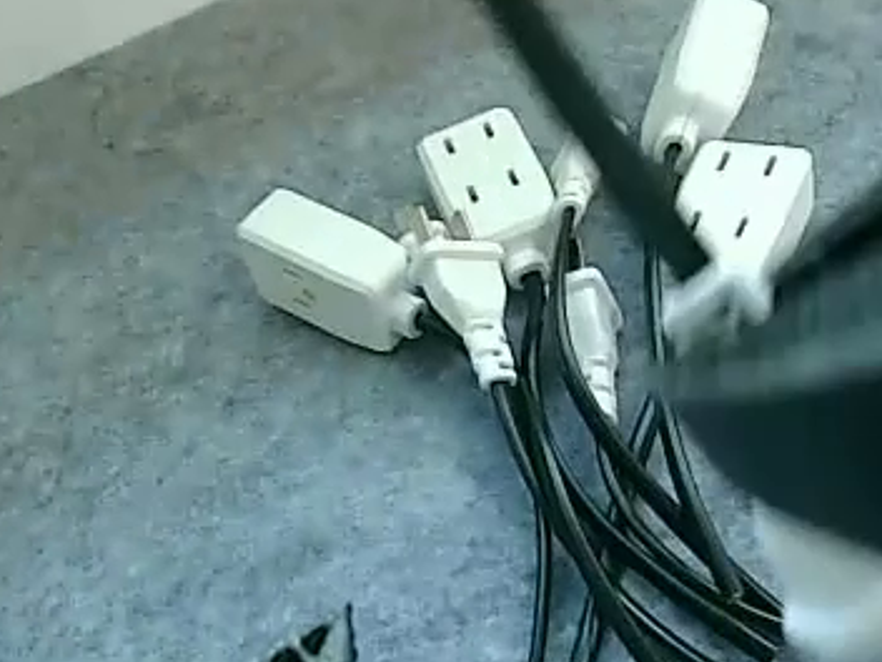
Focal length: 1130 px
The width across the socket at 329,269 works out to 31 mm.
